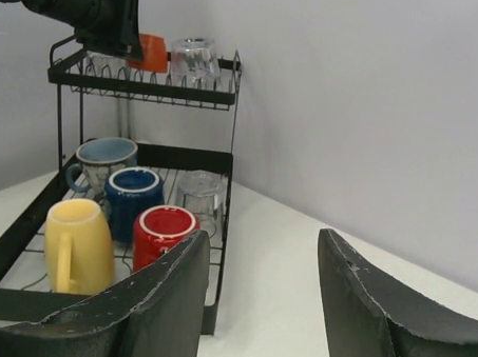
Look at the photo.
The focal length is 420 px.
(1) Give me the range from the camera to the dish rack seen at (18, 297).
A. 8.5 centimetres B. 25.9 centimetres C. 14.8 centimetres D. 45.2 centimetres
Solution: D
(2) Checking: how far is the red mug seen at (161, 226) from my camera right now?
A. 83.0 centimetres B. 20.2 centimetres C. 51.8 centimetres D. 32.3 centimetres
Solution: C
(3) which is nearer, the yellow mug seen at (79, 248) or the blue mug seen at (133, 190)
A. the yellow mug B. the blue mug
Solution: A
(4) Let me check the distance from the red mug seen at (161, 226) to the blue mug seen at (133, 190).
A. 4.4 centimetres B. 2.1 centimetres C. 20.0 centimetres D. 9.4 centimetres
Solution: D
